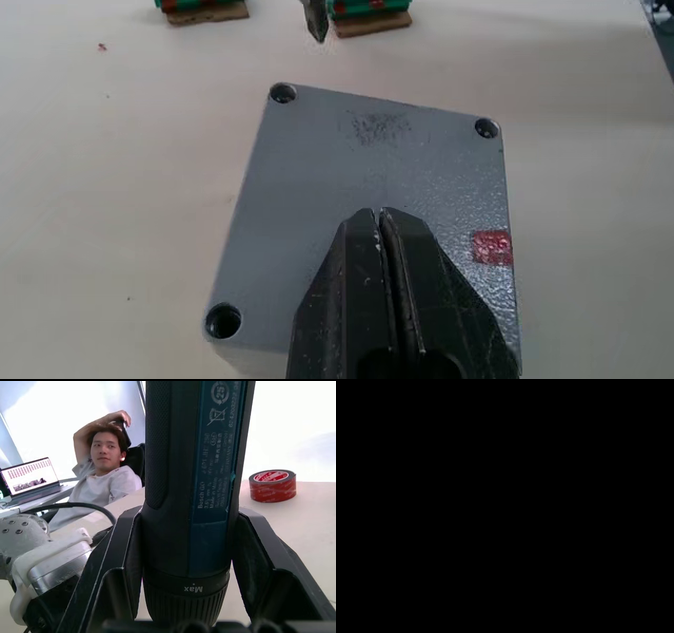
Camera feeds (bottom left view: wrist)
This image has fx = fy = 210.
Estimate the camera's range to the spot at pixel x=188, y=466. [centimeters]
6.2 centimeters.
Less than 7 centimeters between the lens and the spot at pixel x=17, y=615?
No.
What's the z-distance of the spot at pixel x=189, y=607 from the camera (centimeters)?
8.2 centimeters.
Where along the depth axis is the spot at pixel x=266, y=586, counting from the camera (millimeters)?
60 millimeters.
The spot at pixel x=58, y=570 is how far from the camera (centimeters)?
13.3 centimeters.
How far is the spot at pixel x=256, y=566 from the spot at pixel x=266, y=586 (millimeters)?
7 millimeters.
